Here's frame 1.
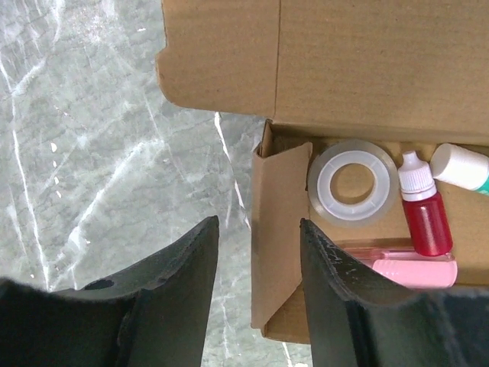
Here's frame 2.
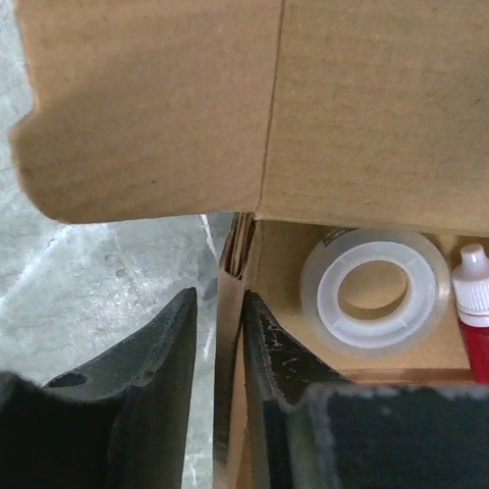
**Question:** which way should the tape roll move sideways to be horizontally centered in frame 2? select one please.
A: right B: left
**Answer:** B

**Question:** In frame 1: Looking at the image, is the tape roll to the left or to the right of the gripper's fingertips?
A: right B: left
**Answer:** A

